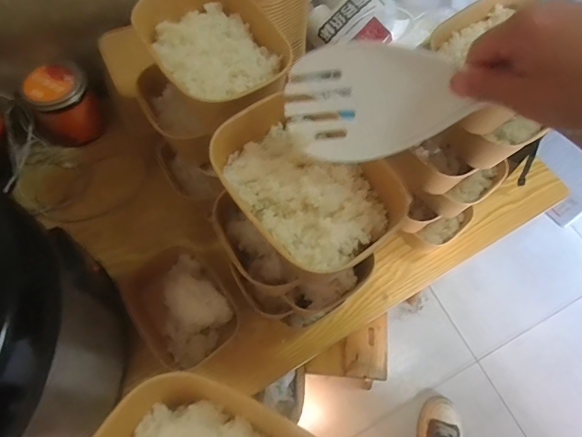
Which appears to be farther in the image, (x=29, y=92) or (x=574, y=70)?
(x=29, y=92)

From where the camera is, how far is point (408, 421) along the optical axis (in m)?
1.27

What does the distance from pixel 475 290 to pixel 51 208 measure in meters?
1.29

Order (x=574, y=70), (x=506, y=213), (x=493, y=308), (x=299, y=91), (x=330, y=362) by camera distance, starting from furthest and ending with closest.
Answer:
(x=493, y=308)
(x=330, y=362)
(x=506, y=213)
(x=299, y=91)
(x=574, y=70)

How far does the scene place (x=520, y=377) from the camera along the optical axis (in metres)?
1.42

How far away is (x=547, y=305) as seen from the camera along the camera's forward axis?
4.846 ft

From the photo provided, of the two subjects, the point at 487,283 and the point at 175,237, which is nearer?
the point at 175,237

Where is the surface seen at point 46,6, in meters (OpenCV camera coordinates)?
(-0.352, -0.306, 0.623)

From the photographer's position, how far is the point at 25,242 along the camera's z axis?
40.4cm

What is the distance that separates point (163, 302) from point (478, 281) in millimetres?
1177

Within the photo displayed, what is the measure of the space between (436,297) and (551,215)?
529mm

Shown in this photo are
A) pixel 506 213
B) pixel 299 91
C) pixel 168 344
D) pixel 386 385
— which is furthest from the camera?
pixel 386 385

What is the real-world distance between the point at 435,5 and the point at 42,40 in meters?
0.98

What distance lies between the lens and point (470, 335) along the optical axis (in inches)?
56.24

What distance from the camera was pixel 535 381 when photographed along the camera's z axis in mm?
1406

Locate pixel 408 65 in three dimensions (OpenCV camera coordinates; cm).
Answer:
(8.8, -11.5, 31.8)

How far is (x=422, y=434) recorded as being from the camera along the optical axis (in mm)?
1254

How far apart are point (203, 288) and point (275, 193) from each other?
0.29m

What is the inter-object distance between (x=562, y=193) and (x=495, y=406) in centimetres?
81.4

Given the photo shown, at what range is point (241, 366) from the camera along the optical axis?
651 millimetres

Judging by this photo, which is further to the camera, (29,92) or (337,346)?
(337,346)

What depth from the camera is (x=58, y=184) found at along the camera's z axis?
74.9 centimetres

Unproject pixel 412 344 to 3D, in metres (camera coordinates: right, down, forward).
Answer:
(0.373, 0.381, 1.360)
